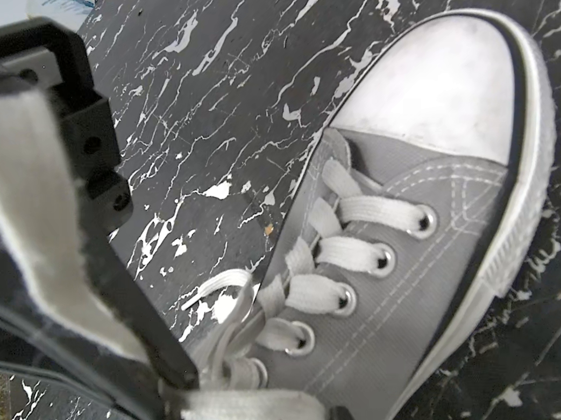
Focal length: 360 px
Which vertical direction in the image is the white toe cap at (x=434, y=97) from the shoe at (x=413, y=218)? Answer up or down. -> Up.
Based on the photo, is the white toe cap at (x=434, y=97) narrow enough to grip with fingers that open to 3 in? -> Yes.
